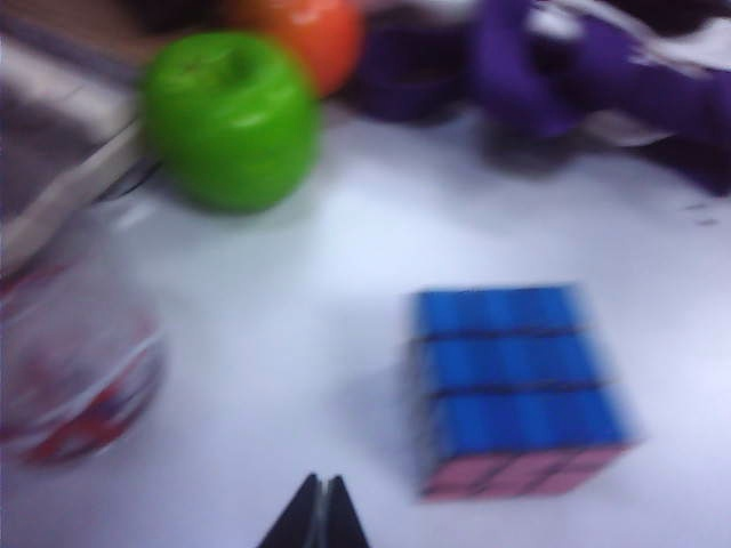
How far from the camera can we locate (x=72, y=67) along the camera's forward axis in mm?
246

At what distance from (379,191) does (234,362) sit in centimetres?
12.0

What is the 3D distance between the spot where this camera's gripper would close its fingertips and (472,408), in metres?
0.066

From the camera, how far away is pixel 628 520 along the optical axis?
190 mm

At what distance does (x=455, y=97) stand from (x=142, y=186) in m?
0.178

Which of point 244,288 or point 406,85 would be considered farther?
point 406,85

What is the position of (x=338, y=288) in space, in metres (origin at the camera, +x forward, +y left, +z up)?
(0.238, 0.017, -0.006)

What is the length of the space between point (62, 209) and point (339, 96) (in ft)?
0.563

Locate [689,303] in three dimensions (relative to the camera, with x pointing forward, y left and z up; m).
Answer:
(0.252, -0.152, -0.013)

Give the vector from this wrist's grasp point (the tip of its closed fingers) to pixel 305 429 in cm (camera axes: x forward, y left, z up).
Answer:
(10.3, 1.7, -2.1)

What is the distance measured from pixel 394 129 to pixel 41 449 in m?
0.232

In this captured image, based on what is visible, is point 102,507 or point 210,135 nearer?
point 102,507

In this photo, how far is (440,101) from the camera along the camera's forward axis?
11.86 inches

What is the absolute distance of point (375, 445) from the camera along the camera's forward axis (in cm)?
19.7

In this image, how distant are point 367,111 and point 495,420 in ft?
0.715

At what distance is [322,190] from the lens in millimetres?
273

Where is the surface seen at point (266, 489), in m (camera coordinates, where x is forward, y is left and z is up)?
(0.184, 0.038, -0.076)

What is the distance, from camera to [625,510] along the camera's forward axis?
192 mm

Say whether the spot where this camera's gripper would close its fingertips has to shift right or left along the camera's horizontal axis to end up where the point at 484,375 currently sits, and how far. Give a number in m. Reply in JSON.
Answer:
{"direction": "right", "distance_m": 0.042}

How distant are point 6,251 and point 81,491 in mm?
89

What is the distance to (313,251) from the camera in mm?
249

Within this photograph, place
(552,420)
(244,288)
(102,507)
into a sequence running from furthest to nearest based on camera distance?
(244,288)
(102,507)
(552,420)

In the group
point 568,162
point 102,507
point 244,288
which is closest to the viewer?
point 102,507

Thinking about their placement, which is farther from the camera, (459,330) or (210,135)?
(210,135)

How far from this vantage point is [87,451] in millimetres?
181

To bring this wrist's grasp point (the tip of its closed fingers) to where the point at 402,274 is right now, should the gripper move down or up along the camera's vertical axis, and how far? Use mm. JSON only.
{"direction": "up", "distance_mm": 38}

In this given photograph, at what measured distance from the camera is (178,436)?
0.192m
